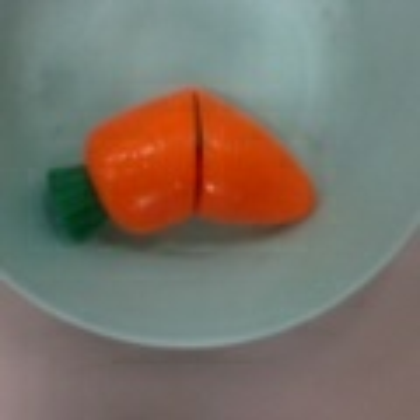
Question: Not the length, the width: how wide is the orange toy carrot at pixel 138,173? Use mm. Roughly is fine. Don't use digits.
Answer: thirty-nine millimetres

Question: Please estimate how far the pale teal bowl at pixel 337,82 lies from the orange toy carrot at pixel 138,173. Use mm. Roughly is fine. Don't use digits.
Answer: sixty-eight millimetres

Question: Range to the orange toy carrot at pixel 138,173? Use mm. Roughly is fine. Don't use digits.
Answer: one hundred thirty-five millimetres

